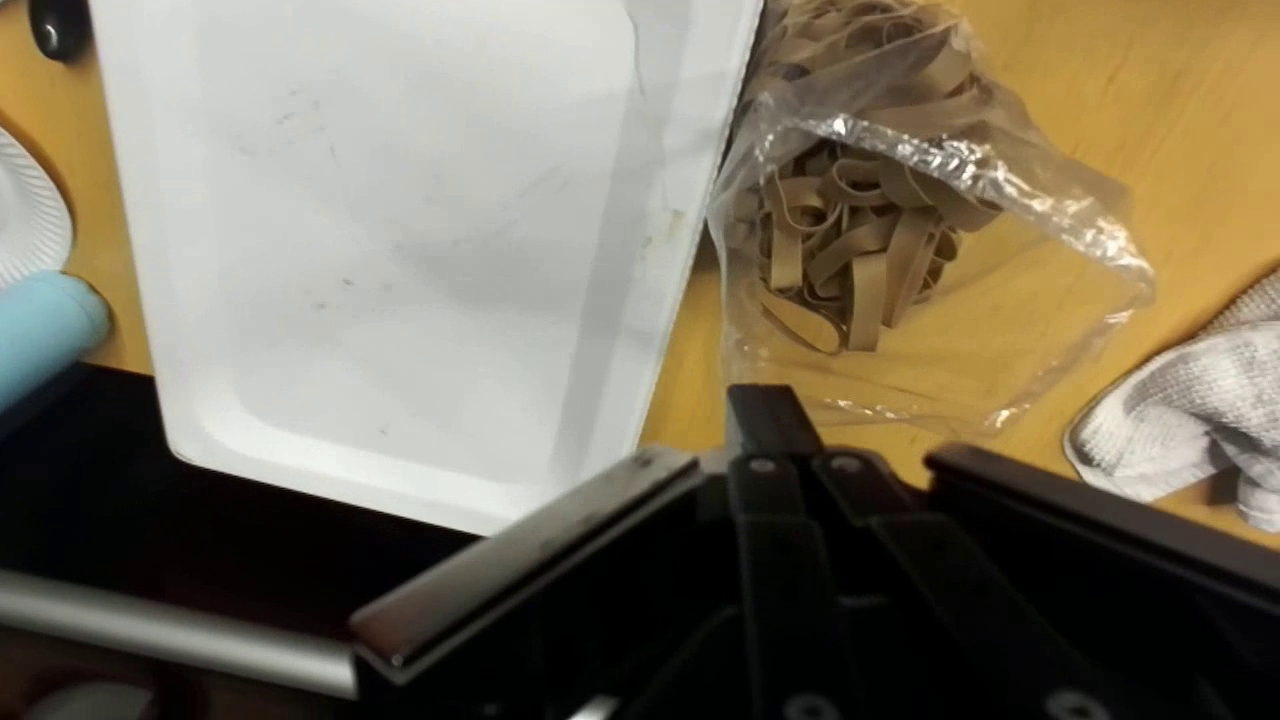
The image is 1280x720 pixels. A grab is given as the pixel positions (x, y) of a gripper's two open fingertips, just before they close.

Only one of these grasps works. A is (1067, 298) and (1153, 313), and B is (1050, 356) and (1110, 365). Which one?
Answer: A

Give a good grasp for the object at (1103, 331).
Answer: [[1071, 326], [1127, 332]]

